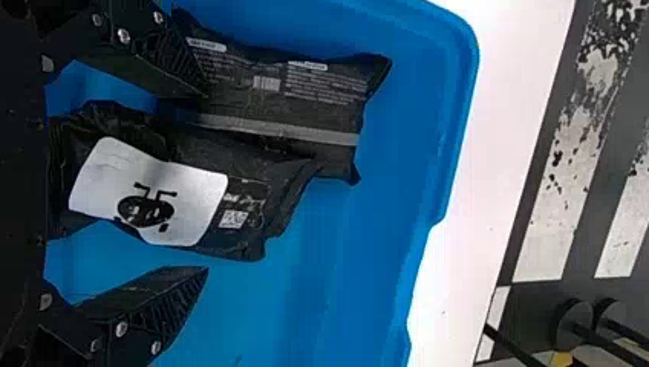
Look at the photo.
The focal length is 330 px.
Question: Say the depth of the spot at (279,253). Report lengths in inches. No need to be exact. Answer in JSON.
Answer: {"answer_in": 10}

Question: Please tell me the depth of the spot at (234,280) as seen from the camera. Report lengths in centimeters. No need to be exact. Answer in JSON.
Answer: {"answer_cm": 24}

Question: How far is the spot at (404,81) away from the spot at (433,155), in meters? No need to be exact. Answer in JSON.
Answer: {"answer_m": 0.05}

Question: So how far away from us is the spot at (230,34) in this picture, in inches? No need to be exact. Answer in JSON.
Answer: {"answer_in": 7}

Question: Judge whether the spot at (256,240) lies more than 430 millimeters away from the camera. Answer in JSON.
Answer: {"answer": false}

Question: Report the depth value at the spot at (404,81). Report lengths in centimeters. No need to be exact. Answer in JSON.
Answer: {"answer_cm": 22}

